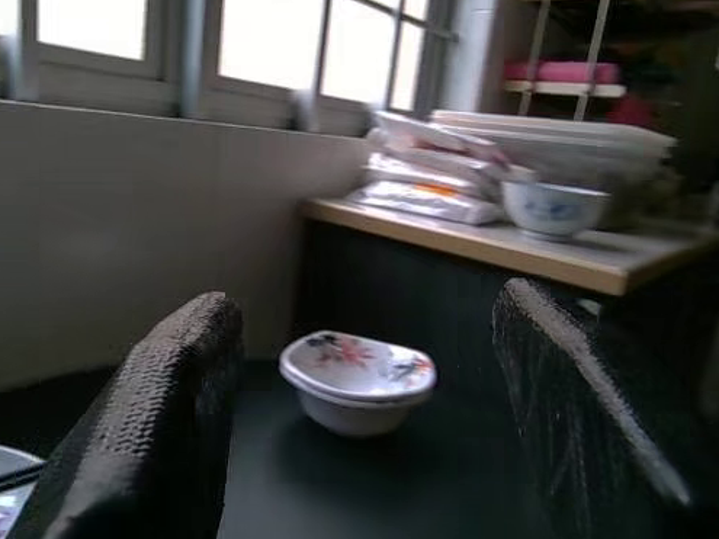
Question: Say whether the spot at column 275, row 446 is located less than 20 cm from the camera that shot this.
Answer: nope

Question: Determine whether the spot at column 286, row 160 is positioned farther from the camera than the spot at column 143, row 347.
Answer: yep

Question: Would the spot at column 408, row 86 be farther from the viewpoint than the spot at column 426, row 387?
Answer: yep

